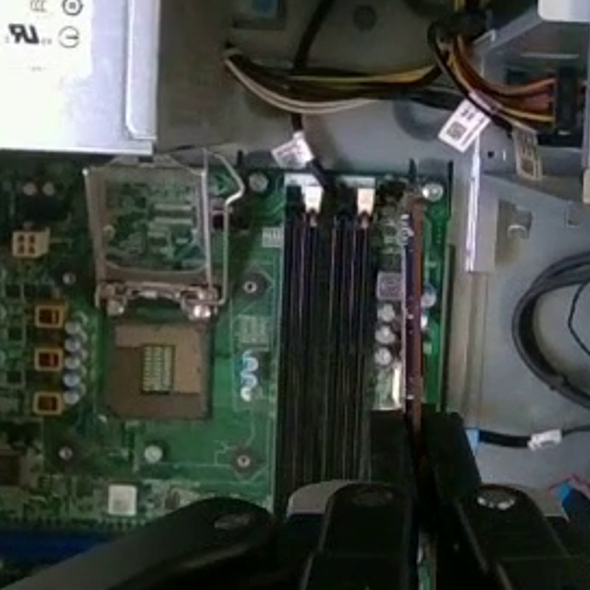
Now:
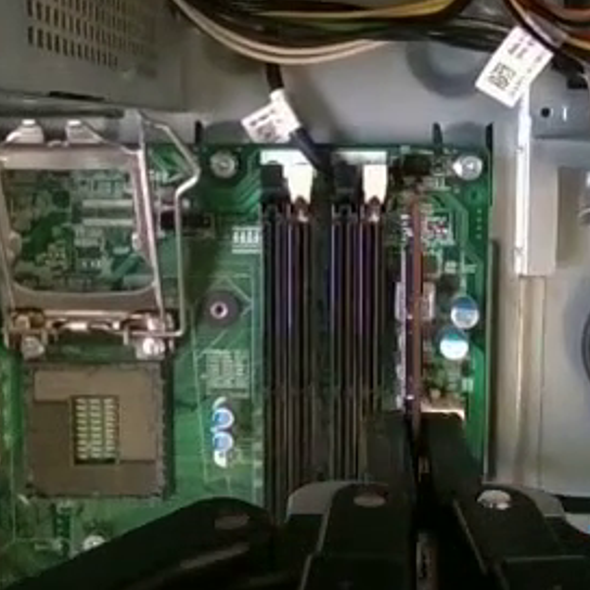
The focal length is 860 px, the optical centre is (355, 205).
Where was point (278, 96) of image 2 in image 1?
[299, 136]
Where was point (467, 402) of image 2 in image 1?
[426, 361]
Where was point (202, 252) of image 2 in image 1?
[240, 245]
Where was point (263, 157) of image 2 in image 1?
[286, 178]
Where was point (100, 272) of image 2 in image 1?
[166, 256]
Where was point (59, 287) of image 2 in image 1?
[136, 265]
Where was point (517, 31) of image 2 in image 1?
[466, 102]
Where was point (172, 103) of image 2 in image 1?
[224, 138]
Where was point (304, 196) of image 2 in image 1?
[315, 208]
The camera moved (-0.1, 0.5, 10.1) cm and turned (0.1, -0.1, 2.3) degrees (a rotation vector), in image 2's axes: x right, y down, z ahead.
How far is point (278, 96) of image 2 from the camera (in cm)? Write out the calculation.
Same point in image 1: (299, 136)
Lens distortion: small
Without the rotation = (299, 136) rotated by (-0.1, 0.1, -2.3) degrees = (298, 140)
Disparity in y = 140 - 96 = 44 px
Pixels from centre = 140 - 205 = -65 px
Depth = (focal length * move down - pixels from centre * move ahead) / disparity = (860 * 0.5 - (-65) * 10.1) / 44 = (430 - (-656.5)) / 44 = 1086.5 / 44 = 24.7 cm
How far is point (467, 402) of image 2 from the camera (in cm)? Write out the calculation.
Same point in image 1: (426, 361)
Lens distortion: small
Without the rotation = (426, 361) rotated by (-0.1, 0.1, -2.3) degrees = (434, 360)
Disparity in y = 360 - 402 = -42 px
Pixels from centre = 360 - 205 = 155 px
Depth = (focal length * move down - pixels from centre * move ahead) / disparity = (860 * 0.5 - 155 * 10.1) / (-42) = (430 - 1565.5) / (-42) = -1135.5 / (-42) = 27.0 cm
